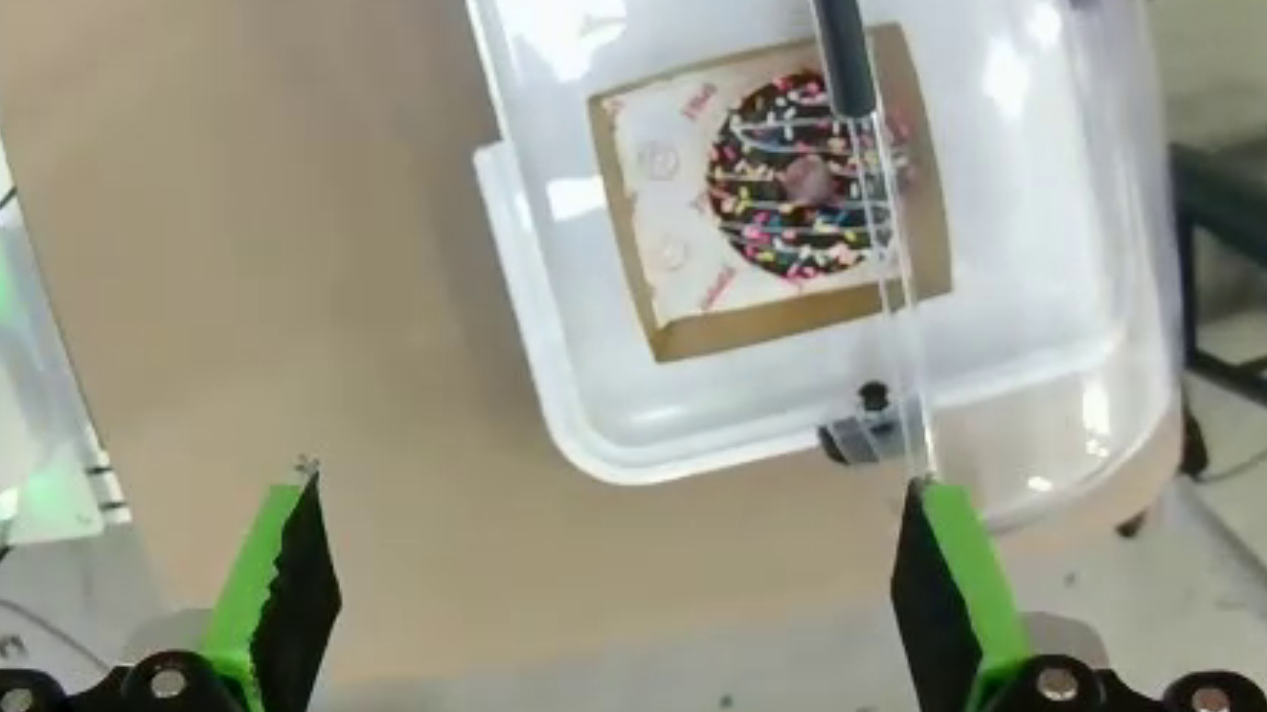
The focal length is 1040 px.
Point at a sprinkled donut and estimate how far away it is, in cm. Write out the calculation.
Location: (797, 205)
Endpoints: (739, 104), (849, 269)
Span in pixels = sqrt((849 - 739)**2 + (269 - 104)**2) = 198 px
Actual span ~ 9.1 cm
Distance = focal length * actual span / span in pixels = 1040 * 9.1 / 198 = 47.8 cm
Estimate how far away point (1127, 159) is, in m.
0.354
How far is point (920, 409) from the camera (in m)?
0.467
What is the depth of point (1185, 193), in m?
1.307
